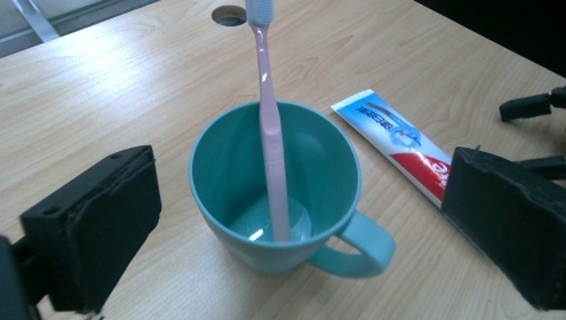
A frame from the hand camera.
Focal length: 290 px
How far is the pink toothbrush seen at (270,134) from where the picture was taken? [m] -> ~0.17 m
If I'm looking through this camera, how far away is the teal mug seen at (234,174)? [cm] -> ~20 cm
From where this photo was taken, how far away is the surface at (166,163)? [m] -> ~0.26 m
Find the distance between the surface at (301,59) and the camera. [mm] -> ~347 mm
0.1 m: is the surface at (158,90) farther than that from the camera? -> yes
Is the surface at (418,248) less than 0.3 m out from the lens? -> yes
